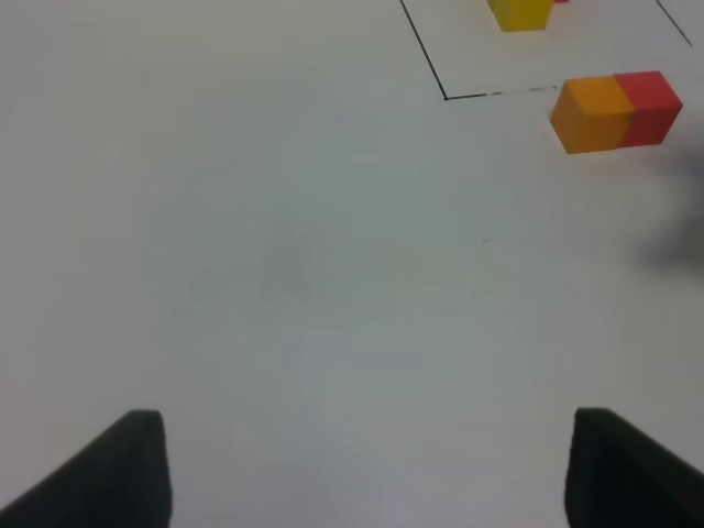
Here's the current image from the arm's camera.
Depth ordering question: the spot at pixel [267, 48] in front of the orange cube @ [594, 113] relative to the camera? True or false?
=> false
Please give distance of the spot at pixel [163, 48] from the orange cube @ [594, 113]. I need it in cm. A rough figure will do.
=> Just about 35 cm.
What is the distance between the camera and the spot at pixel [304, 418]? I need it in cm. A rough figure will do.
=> Depth: 37 cm.
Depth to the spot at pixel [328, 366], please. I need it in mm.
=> 393 mm or so.
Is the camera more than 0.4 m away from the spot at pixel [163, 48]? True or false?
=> true
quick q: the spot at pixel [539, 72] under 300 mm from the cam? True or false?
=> false
